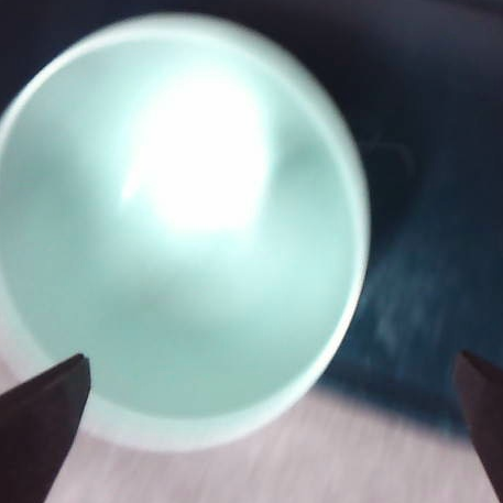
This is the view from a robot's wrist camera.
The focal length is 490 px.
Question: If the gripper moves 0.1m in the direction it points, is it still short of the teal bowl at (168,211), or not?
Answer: no

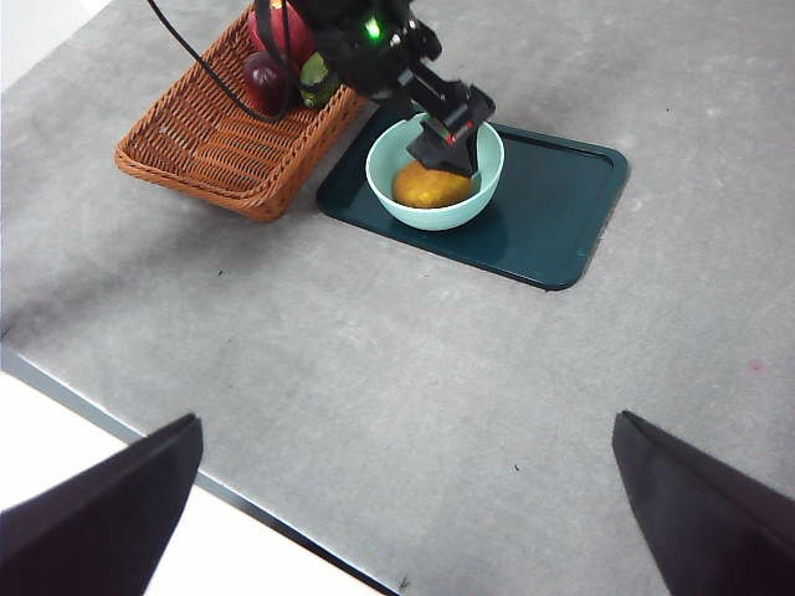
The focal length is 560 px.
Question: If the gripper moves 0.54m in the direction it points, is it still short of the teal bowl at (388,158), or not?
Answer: no

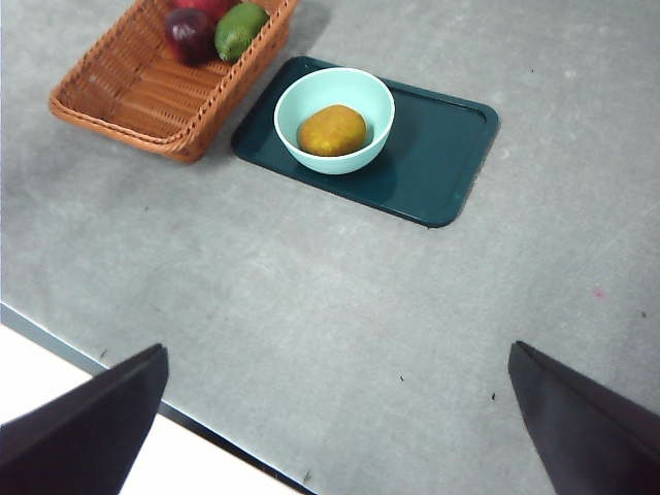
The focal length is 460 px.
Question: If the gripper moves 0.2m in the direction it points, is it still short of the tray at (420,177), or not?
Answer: yes

